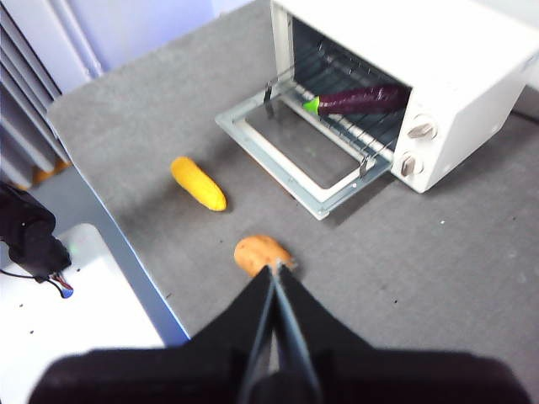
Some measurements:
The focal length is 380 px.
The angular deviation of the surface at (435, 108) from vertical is 1°.
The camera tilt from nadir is 33°.
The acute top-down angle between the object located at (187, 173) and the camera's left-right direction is 49°.
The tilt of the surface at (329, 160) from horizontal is 1°.
